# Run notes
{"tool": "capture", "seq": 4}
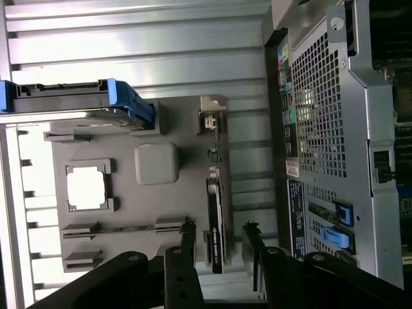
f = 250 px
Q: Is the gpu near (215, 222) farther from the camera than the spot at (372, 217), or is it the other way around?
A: The gpu near (215, 222)
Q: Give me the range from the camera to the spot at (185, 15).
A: 31.3 cm
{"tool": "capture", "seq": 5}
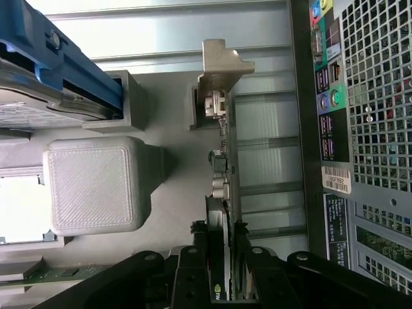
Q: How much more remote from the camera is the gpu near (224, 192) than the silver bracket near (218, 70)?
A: 4.9 cm
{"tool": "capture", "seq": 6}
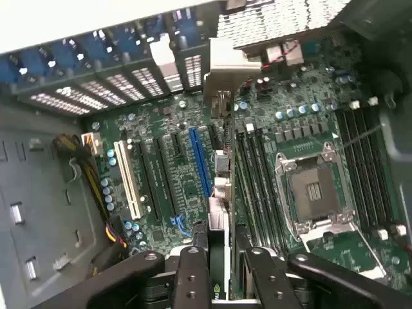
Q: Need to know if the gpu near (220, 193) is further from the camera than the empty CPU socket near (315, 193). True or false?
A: False
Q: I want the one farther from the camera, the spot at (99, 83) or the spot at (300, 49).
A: The spot at (300, 49)
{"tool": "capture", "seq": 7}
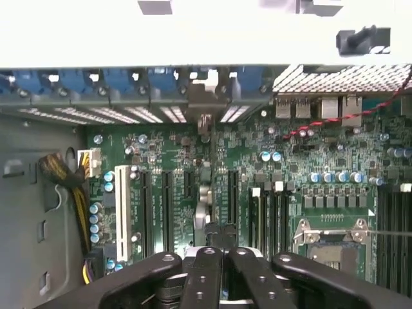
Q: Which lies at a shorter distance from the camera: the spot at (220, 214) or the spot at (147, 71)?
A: The spot at (147, 71)
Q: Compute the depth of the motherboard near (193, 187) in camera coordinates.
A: 23.1 cm
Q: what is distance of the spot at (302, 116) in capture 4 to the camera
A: 24.9 cm
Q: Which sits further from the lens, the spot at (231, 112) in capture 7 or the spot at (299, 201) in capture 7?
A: The spot at (299, 201) in capture 7
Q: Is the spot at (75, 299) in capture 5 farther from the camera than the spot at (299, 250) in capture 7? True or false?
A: False
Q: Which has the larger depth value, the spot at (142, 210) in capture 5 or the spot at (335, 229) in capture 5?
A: The spot at (335, 229) in capture 5
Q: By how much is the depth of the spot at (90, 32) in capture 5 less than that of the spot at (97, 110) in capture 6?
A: 5.9 cm
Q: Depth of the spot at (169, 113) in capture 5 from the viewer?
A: 21.2 cm
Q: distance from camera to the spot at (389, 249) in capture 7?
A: 24.1 cm
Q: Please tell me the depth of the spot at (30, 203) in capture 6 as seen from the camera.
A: 18.1 cm
